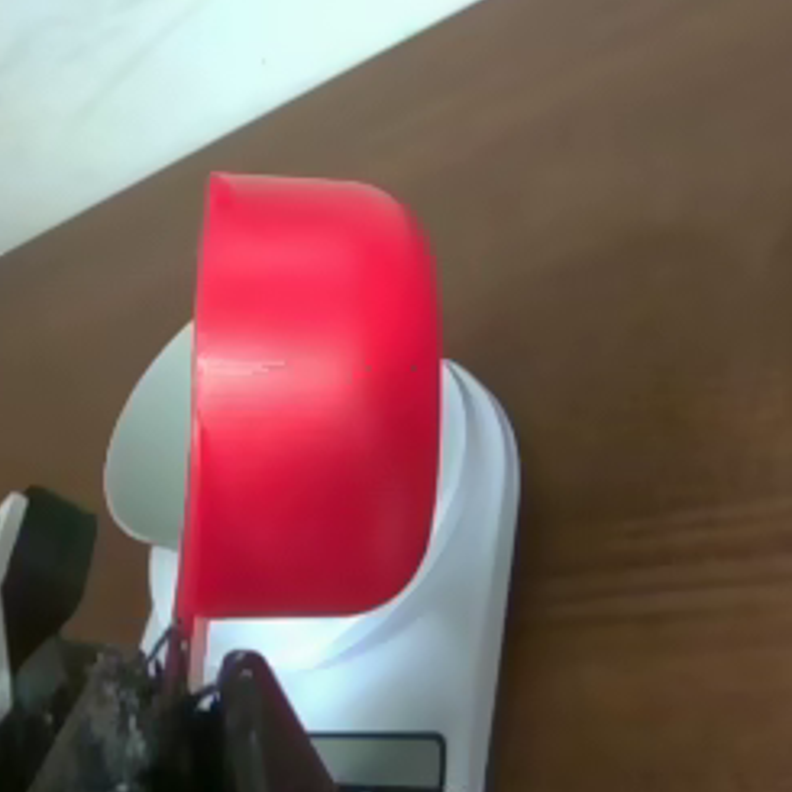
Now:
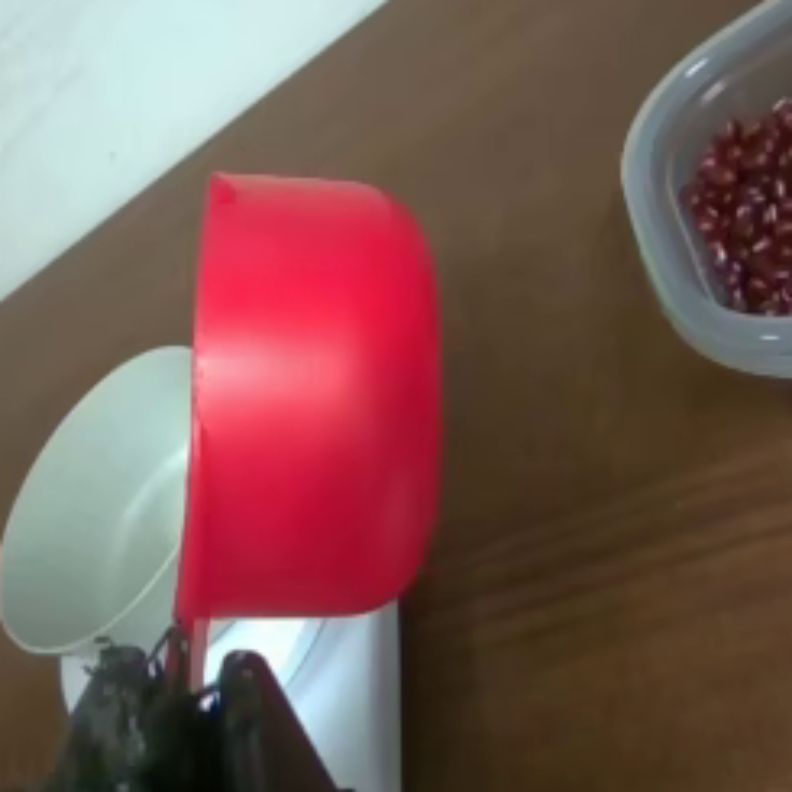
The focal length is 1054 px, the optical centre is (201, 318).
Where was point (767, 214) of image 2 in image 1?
out of view
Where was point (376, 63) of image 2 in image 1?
[561, 7]
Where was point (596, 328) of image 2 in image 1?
[771, 321]
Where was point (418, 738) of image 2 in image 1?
[512, 697]
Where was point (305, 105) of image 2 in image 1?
[475, 40]
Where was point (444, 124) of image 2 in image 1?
[629, 82]
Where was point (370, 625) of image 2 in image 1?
[482, 577]
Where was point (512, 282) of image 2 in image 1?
[682, 259]
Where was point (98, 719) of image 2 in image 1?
on the gripper
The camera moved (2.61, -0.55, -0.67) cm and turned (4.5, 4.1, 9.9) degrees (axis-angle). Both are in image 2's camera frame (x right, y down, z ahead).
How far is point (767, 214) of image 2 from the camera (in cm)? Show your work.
Same point in image 1: out of view, so can't triangulate
Estimated depth ≈ 27.4 cm
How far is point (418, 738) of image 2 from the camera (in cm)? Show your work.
Same point in image 1: (512, 697)
Lens distortion: small
Corrected for the turn = (512, 697) rotated by (-4.5, -4.1, -9.9) degrees = (508, 730)
Shift in x = 508 - 418 = 90 px
Pixels from centre = 508 - 201 = 307 px
Depth = (focal length × move right - pixels from centre × move ahead) / shift = (1054 × 2.61 - 307 × (-0.67)) / 90 = (2750.94 - (-205.69)) / 90 = 2956.63 / 90 = 32.9 cm
